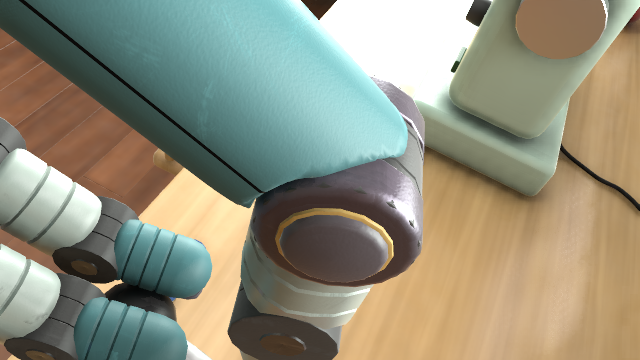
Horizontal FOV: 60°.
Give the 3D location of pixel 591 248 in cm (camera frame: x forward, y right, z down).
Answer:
(68.8, 33.8, 8.5)

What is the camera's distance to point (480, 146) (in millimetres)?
692

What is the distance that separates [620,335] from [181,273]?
0.568 metres

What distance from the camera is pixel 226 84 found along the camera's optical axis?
0.085 metres

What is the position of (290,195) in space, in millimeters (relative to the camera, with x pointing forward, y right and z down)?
(101, -5, 3)

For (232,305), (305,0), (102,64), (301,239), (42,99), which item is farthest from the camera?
(305,0)

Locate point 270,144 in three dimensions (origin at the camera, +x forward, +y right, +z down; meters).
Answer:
(0.092, -0.008, -0.006)

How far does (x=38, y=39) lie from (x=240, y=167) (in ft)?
0.118

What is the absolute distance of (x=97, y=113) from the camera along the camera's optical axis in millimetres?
1628

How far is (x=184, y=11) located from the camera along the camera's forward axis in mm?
79

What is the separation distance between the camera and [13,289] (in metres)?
0.180

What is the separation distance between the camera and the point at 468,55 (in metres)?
0.650

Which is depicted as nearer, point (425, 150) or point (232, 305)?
point (232, 305)

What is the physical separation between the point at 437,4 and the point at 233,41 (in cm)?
97.1

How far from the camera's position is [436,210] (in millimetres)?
668

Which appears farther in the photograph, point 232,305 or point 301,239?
point 232,305

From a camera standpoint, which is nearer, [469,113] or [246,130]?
[246,130]

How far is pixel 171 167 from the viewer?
1.001 m

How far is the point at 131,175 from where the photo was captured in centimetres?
151.6

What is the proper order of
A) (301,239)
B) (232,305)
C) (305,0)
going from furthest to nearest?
(305,0)
(232,305)
(301,239)

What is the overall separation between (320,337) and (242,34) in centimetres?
8.9

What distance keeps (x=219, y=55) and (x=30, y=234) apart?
0.506ft

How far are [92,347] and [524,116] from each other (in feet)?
1.908
